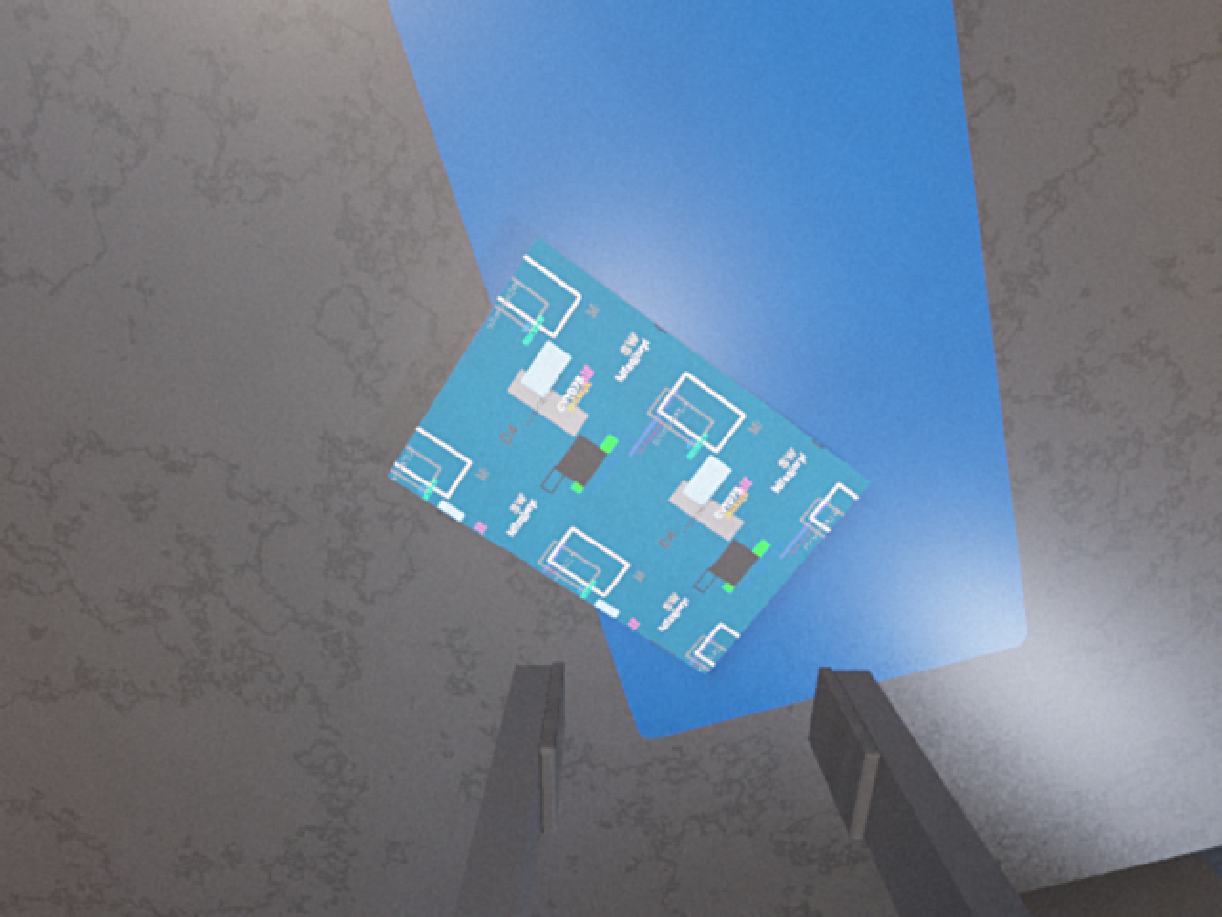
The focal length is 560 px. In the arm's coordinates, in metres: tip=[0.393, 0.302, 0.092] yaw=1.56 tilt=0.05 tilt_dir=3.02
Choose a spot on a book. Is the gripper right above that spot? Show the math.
Book: at (623, 463)
Going straight down, the gripper lands at: (639, 460)
Gap right in the picture ≈ -0.008 m
Gap up in the picture ≈ -0.001 m
Picture right, in the arm's axes = (cos(yaw), sin(yaw)) = (cos(1.56), sin(1.56)) = (0.011, 1.000)
Picture up, in the arm's axes = (-sin(yaw), cos(yaw)) = (-1.000, 0.011)
Move = gap right * picture right + gap up * picture up = -0.008 * (0.011, 1.000) + (-0.001) * (-1.000, 0.011) = (0.001, -0.008) m
Goal = tip + move = (0.393, 0.302) + (0.001, -0.008) = (0.394, 0.294) m
Length of the move = sqrt(0.001^2 + (-0.008)^2) = 0.008 m
Lined up (within 0.02 m)? 0.008 < 0.02, so yes
